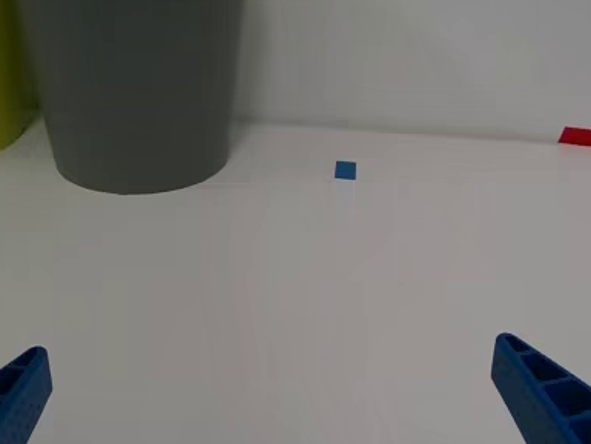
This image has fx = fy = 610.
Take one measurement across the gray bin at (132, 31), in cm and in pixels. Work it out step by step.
Real span ≈ 16.3 cm
Edges: (27, 37), (239, 45)
Span in the image = √((239 − 27)² + (45 − 37)²) = 212 px
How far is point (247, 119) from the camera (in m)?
0.654
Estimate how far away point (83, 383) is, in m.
0.307
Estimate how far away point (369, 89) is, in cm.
62.9
